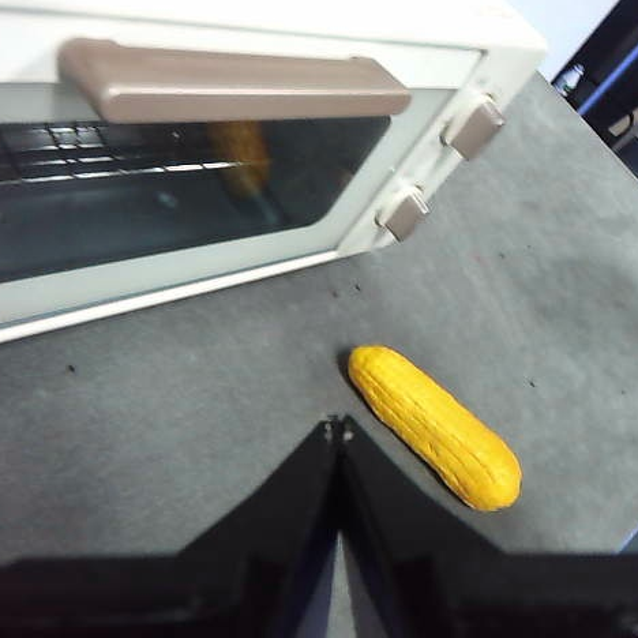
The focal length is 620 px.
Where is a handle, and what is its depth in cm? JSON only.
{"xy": [131, 85], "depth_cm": 16.7}
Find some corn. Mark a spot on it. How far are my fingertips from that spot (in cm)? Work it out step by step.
Where the fingertips would meet: at (342, 460), depth: about 12.3 cm
Corn: at (468, 454), depth: about 36.6 cm
Forward = object depth - fingertip depth = 36.6 - 12.3 = 24.3 cm
Right of the fingertips: about 7.6 cm
Down from the fingertips: about 5.5 cm
Straight-line distance = sqrt(forward^2 + right^2 + down^2) = sqrt(24.3^2 + 7.6^2 + 5.5^2) = 26.0 cm
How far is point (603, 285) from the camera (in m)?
0.65
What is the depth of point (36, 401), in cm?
30.5
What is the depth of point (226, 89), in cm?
18.7
